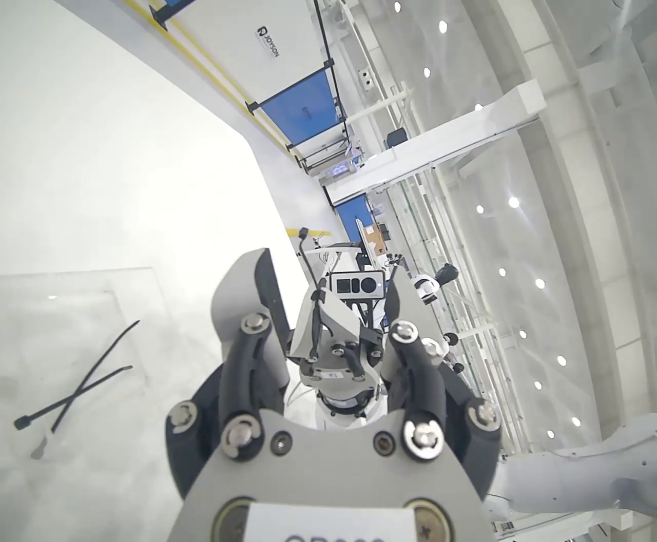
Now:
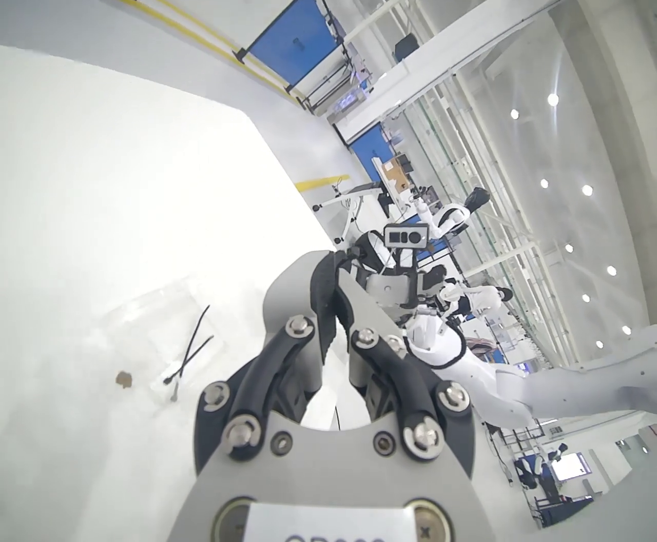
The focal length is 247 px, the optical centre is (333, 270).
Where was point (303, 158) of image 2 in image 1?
[289, 208]
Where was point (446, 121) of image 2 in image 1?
[422, 205]
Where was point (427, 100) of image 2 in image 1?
[408, 184]
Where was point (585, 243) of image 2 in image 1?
[538, 331]
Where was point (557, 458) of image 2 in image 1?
out of view
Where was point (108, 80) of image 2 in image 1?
[109, 49]
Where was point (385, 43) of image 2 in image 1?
[378, 132]
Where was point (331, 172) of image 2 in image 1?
[314, 226]
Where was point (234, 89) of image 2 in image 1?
[239, 133]
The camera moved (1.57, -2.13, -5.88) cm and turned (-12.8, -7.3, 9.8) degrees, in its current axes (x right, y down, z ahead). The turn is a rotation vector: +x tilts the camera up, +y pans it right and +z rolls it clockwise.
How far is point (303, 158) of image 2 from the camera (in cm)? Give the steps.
Same point in image 1: (289, 208)
Lens distortion: small
With the camera's turn undone = (289, 208) rotated by (12.8, 7.3, -9.8) degrees = (303, 153)
Shift in y = 153 − 158 = -5 px, too small to triangulate
Depth by eye ≈ 299.0 cm
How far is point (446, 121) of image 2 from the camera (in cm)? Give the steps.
Same point in image 1: (422, 205)
Lens distortion: small
With the camera's turn undone = (422, 205) rotated by (12.8, 7.3, -9.8) degrees = (451, 115)
Shift in y = 115 − 121 = -6 px, too small to triangulate
Depth by eye ≈ 467.6 cm
